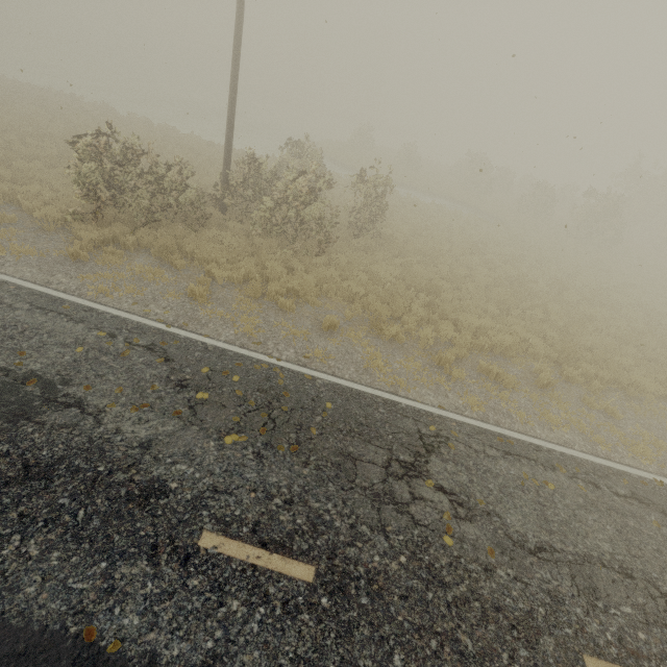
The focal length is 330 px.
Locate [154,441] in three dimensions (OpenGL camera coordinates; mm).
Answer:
(-2749, -1659, -5129)

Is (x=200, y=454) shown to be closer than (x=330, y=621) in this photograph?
No

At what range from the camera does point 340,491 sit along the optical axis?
514 centimetres

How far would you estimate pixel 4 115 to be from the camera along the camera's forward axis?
1662 centimetres

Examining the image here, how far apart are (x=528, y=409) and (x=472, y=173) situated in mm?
27355

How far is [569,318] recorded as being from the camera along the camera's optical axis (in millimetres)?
12969

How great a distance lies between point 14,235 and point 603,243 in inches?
1222

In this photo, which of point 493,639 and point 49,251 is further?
point 49,251

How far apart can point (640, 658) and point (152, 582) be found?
20.1 ft

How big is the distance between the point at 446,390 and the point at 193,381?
5634mm

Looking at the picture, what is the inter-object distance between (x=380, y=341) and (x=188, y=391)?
498cm

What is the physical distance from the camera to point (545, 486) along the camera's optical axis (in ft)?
20.1

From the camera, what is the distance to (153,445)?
507 cm

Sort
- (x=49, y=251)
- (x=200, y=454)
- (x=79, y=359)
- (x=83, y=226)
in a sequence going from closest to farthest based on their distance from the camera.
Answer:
(x=200, y=454) → (x=79, y=359) → (x=49, y=251) → (x=83, y=226)

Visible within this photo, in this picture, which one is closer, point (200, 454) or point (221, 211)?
point (200, 454)

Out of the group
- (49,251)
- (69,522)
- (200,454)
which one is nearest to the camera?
(69,522)

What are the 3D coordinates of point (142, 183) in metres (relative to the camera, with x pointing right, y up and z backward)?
(-6.14, 4.80, -10.71)

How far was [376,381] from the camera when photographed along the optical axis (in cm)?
765

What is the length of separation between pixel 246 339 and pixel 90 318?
322 cm

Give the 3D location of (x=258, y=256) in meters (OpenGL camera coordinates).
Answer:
(-2.35, 2.42, -10.52)

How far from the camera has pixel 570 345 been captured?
1007 cm

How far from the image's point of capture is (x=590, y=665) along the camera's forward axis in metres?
4.08

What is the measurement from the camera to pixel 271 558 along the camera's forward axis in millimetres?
4238
